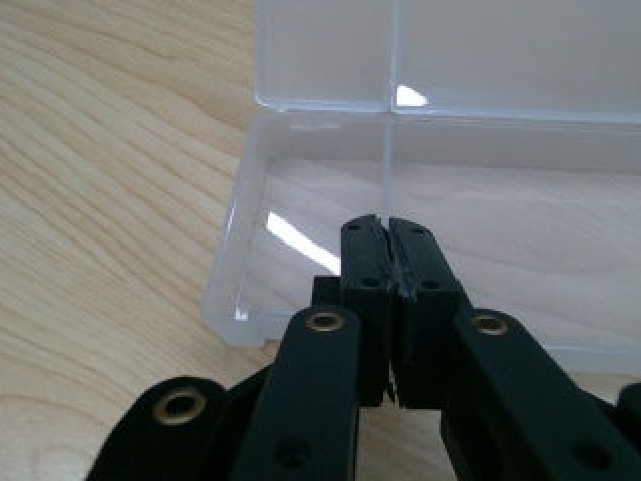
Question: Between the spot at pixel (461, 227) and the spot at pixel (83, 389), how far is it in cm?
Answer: 11.6 centimetres.

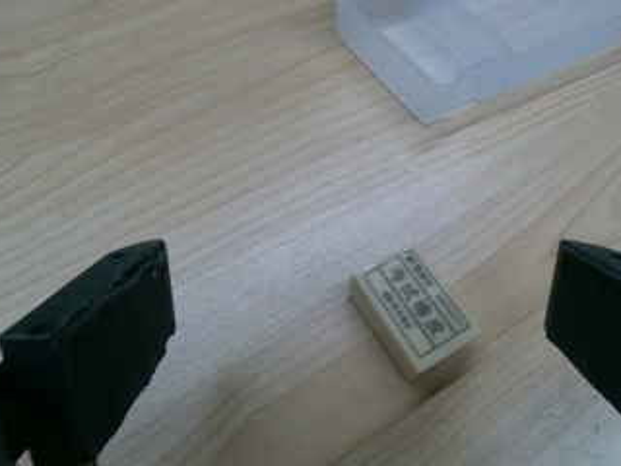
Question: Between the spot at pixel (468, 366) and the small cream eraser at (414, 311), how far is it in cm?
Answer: 2.5 centimetres.

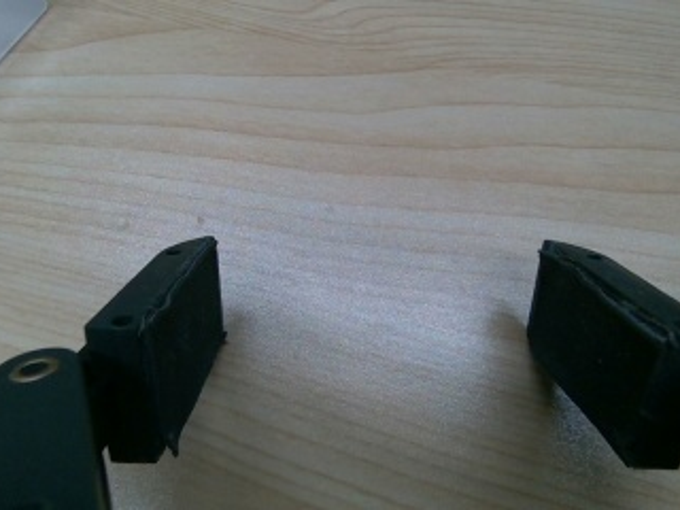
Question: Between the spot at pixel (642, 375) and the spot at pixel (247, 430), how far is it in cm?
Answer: 7.1 centimetres.

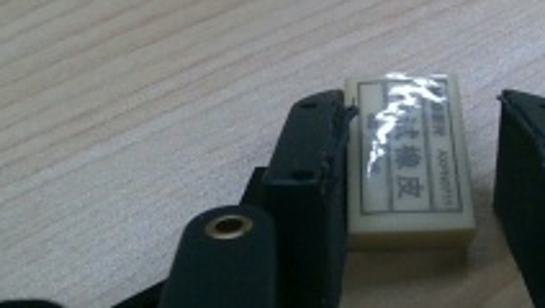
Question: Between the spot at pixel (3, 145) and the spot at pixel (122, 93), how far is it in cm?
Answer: 2.6 centimetres.

